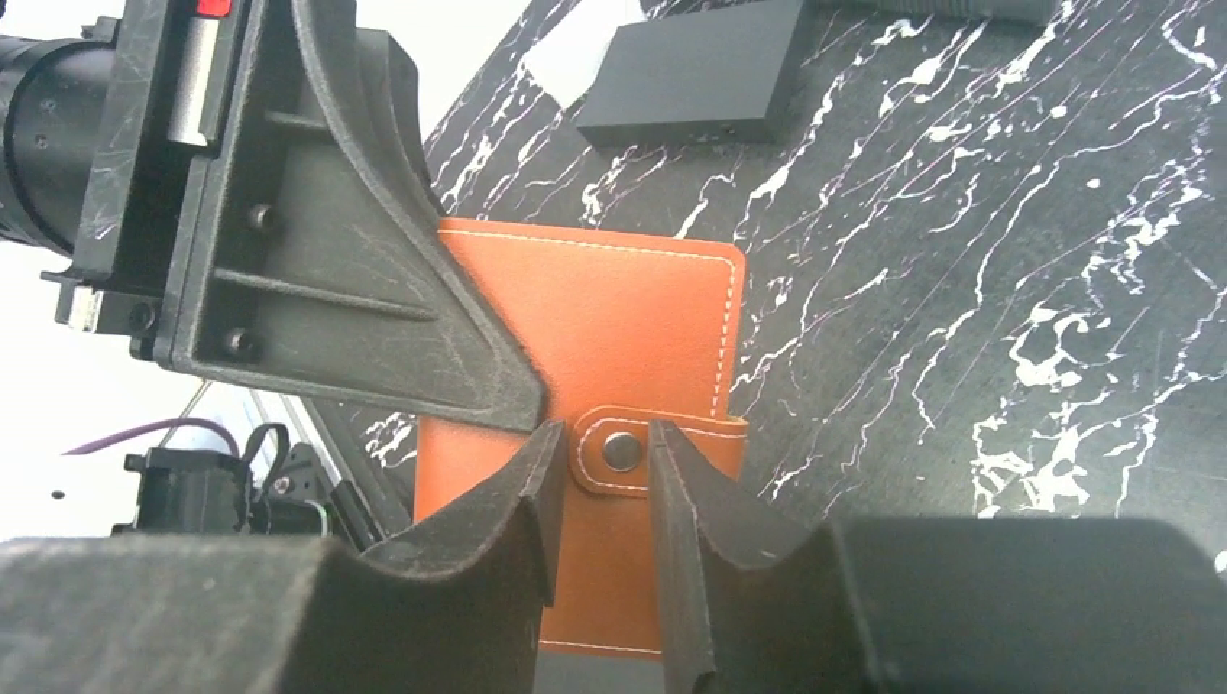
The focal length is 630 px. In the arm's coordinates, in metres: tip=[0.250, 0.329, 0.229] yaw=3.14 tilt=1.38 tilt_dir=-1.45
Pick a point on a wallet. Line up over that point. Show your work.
Wallet: at (615, 302)
Going straight down, the gripper lands at: (581, 427)
Error right in the image ≈ 0.015 m
Error up in the image ≈ 0.025 m
Image right, in the arm's axes = (cos(yaw), sin(yaw)) = (cos(3.14), sin(3.14)) = (-1.000, 0.002)
Image up, in the arm's axes = (-sin(yaw), cos(yaw)) = (-0.002, -1.000)
Move = error right × image right + error up × image up = 0.015 × (-1.000, 0.002) + 0.025 × (-0.002, -1.000) = (-0.015, -0.025) m
New position = tip + move = (0.250, 0.329) + (-0.015, -0.025) = (0.235, 0.304) m
Length of the move = √((-0.015)² + (-0.025)²) = 0.029 m
Lined up already (within 0.02 m)? 0.029 ≥ 0.02, so no
